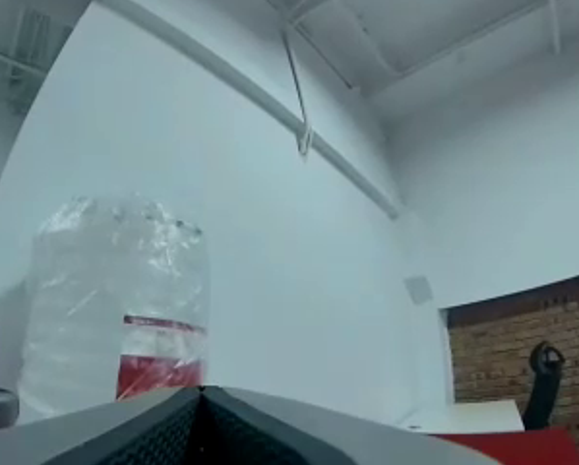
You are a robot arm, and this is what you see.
how far apart pixel (341, 219) and pixel (260, 221)
In m, please. Leave out the unit. 0.61
How far from the camera would you say pixel (388, 95) is in m? Leave out the unit. 2.21
Find the distance between pixel (396, 320) and pixel (413, 53). In m, please. Leave out the unit. 1.85
